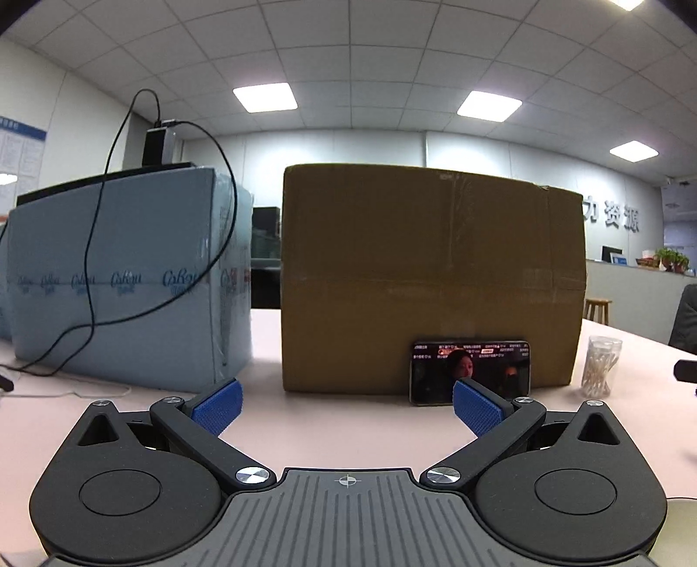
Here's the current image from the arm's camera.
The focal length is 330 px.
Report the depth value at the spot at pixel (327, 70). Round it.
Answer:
2.5 m
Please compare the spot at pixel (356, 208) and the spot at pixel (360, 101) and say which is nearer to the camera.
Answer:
The spot at pixel (356, 208)
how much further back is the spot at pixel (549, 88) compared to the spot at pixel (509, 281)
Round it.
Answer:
1.8 m
